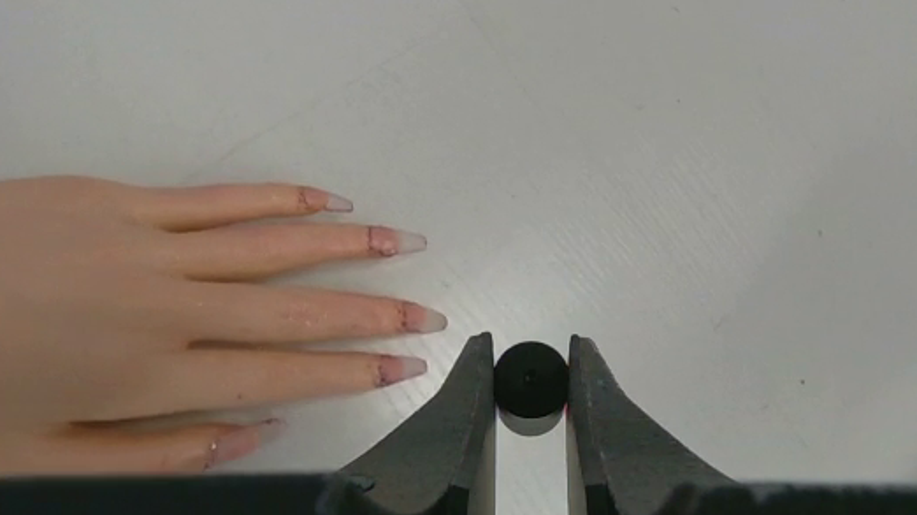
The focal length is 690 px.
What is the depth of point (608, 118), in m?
0.31
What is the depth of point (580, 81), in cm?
31.1
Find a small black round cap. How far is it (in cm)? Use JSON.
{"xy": [529, 377], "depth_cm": 13.6}
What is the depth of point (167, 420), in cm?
20.4
